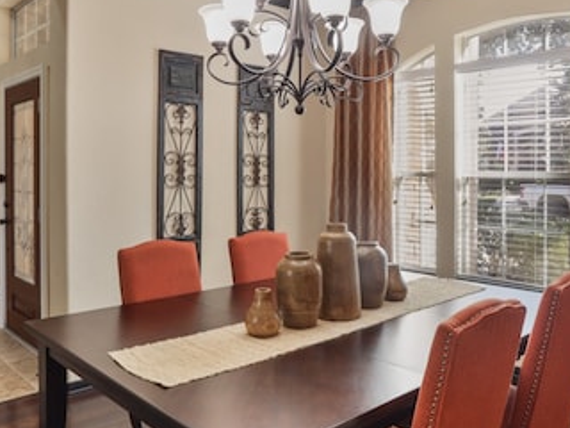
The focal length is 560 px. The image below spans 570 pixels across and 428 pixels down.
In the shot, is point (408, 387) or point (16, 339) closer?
point (408, 387)

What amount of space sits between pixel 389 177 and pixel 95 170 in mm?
2086

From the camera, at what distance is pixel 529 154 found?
11.7ft

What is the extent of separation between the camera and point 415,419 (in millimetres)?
1319

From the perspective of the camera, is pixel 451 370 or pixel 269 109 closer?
pixel 451 370

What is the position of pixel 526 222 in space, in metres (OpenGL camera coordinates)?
(1.55, -0.05, -3.60)

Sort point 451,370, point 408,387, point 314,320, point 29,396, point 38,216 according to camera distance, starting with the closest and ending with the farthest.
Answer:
point 451,370
point 408,387
point 314,320
point 29,396
point 38,216

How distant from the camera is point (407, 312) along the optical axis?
2306 mm

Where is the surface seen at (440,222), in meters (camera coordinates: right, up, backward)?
(1.10, -0.05, -3.95)

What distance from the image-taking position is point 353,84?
4.39 meters

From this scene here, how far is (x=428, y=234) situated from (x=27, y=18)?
3480 millimetres

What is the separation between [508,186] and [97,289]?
2733 millimetres

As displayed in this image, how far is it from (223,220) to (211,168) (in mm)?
394

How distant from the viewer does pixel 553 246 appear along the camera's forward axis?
3.49m

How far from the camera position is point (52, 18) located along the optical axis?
11.4 feet

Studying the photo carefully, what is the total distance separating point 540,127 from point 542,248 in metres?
0.76

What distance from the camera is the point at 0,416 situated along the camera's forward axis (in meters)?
3.04

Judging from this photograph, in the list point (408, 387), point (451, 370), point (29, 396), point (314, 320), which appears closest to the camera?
point (451, 370)

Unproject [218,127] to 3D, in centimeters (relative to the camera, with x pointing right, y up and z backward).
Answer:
(-49, 63, -401)

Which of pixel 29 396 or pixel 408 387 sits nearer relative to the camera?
pixel 408 387

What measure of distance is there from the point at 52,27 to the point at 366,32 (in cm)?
221

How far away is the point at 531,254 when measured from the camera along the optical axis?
3587 millimetres

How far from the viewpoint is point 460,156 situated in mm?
3860
